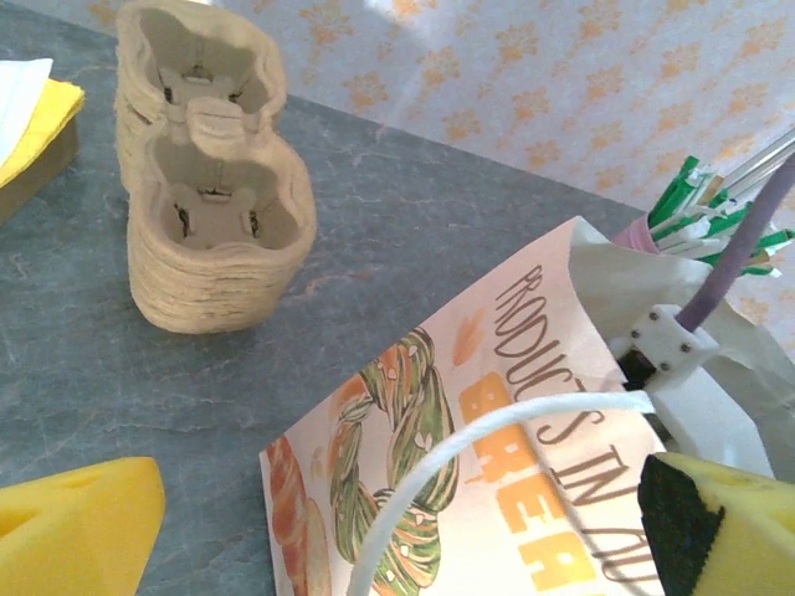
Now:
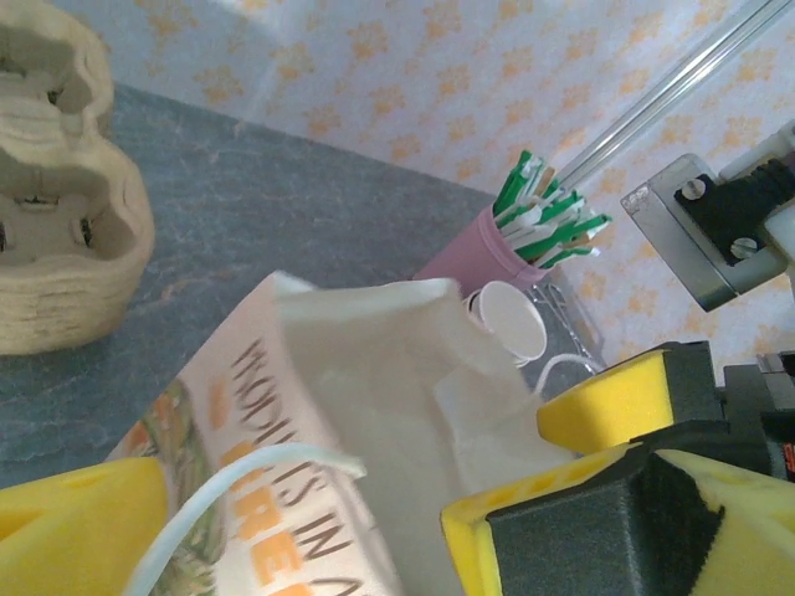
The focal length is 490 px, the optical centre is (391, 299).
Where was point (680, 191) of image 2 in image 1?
moved
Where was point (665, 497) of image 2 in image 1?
on the gripper
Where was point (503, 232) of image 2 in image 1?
[660, 246]
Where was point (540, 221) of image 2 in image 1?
[708, 235]
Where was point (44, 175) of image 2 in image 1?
[223, 169]
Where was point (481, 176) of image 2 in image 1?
[623, 187]
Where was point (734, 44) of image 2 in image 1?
out of view
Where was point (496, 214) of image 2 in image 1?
[652, 225]
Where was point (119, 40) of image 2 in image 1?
[282, 50]
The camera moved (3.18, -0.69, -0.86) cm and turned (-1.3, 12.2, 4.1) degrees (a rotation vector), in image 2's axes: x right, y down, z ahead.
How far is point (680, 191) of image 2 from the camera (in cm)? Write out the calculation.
In image 1: it moved, so can't triangulate
Depth ≈ 13.0 cm
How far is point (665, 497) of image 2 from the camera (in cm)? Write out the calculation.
In image 1: it moves with the camera, so can't triangulate
Depth ≈ 8.4 cm
